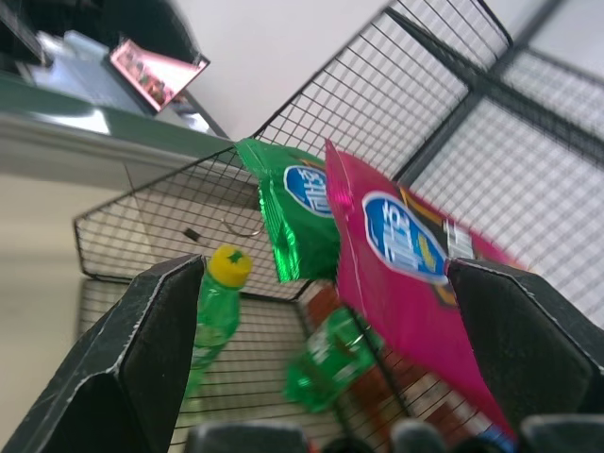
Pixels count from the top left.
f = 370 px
Of the spot at 356,338 and the spot at 510,347, the lower depth value goes to the spot at 510,347.
In the depth comparison of the spot at 277,379 and the spot at 521,379, the closer one is the spot at 521,379.
From the lens, the spot at 276,399 is about 381 millimetres away.
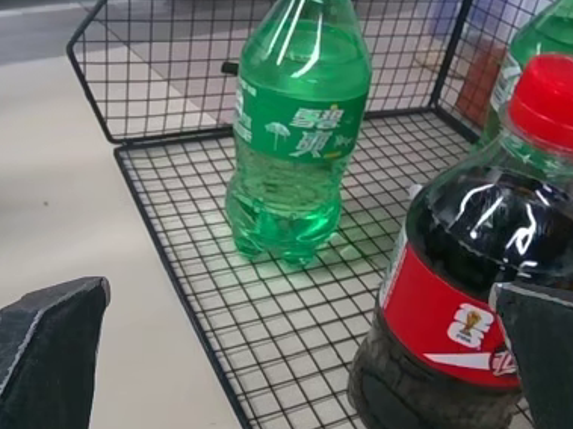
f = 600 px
Of the spot at 472,295 and the spot at 535,370, the lower depth value goes to the spot at 535,370.
In the depth comparison of the spot at 198,395 and the spot at 408,308, the closer one is the spot at 408,308.
From the lens, the spot at 546,301 is about 90 millimetres away.
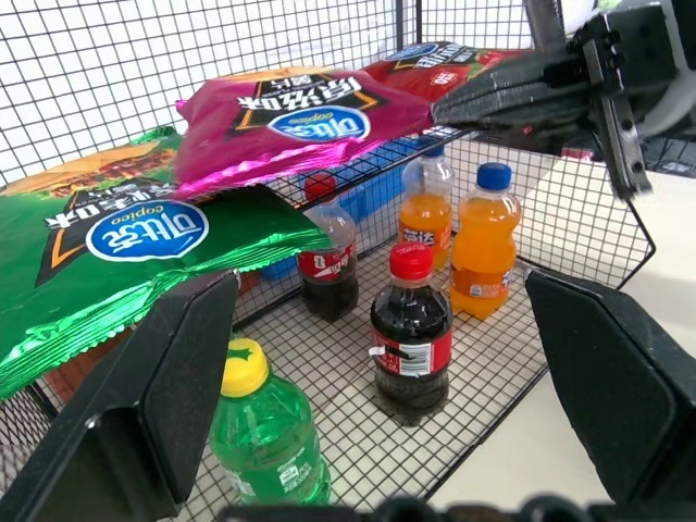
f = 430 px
Of the spot at 212,370 and the spot at 405,398, the lower depth value goes to the spot at 212,370.
In the depth comparison of the spot at 347,313 and the spot at 487,120, the closer one is the spot at 487,120.
From the lens, the spot at 363,91 is about 230 millimetres away.
